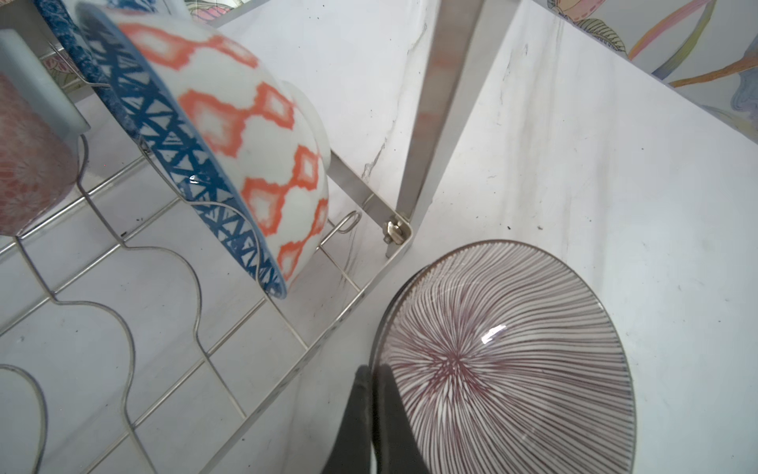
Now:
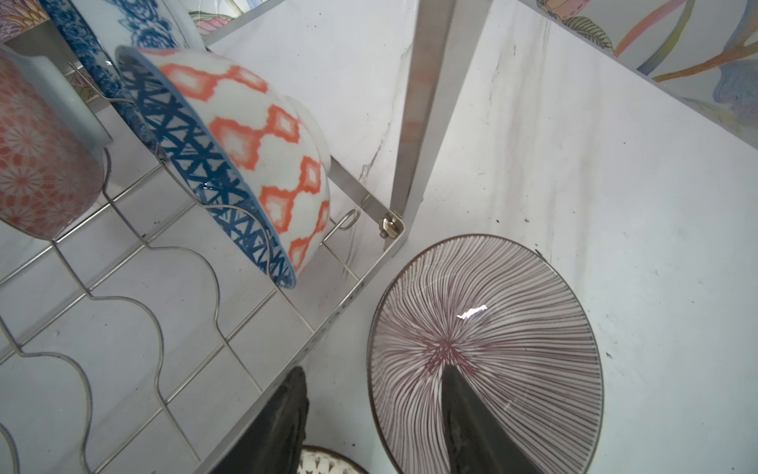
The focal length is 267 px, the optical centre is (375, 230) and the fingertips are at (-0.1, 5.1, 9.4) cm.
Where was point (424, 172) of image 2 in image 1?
[438, 171]
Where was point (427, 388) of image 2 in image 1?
[431, 407]
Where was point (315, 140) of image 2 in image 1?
[312, 128]
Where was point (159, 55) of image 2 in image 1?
[124, 15]
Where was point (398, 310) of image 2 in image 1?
[406, 319]
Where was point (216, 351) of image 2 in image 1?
[194, 367]
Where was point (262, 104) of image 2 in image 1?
[250, 80]
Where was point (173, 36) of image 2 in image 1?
[156, 9]
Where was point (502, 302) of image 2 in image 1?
[520, 316]
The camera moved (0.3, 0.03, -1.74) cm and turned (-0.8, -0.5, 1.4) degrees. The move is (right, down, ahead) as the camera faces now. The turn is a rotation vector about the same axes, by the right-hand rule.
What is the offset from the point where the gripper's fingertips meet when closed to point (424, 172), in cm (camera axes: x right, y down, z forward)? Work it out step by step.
Match in image 1: (438, 171)
Lens distortion: small
Corrected for the turn = (438, 171) rotated by (0.8, 0.5, -1.4) degrees = (439, 165)
Parallax in x = 439 − 424 = 15 px
Pixels from centre = 439 − 375 = 64 px
Depth = (focal length × move right − pixels from centre × move ahead) / parallax = (267 × 0.3 − 64 × (-1.74)) / 15 = (80.1 − (-111.36)) / 15 = 191.46 / 15 = 12.8 cm
Right of the camera ≈ 2.3 cm
Down from the camera ≈ -2.5 cm
From the fingertips = (right, down, depth) − fingertips = (2.3, -2.5, 12.8) − (-0.1, 5.1, 9.4) = (2.4, -7.6, 3.4) cm
Between the fingers? no
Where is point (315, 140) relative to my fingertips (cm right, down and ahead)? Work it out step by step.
Match in image 1: (312, 128)
Lens distortion: small
Corrected for the turn = (312, 128) rotated by (0.8, 0.5, -1.4) degrees = (312, 125)
Parallax in y = 125 − 140 = -15 px
Pixels from centre = 125 − 230 = -105 px
Depth = (focal length × move down − pixels from centre × move ahead) / parallax = (267 × 0.03 − (-105) × (-1.74)) / (-15) = (8.01 − 182.7) / (-15) = -174.69 / (-15) = 11.6 cm
Right of the camera ≈ -2.6 cm
Down from the camera ≈ -3.7 cm
From the fingertips = (right, down, depth) − fingertips = (-2.6, -3.7, 11.6) − (-0.1, 5.1, 9.4) = (-2.5, -8.8, 2.2) cm
Between the fingers? no
